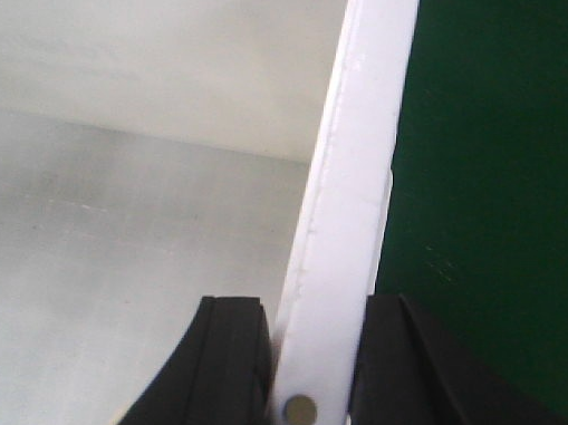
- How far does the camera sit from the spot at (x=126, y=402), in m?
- About 0.336 m.
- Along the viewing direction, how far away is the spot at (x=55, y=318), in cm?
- 34.5 cm, roughly.
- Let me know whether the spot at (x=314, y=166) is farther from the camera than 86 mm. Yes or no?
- Yes.
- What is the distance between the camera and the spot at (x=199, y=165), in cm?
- That's 36.3 cm.
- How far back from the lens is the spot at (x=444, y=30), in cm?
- 50.1 cm or so.
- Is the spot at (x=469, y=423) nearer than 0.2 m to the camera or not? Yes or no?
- Yes.
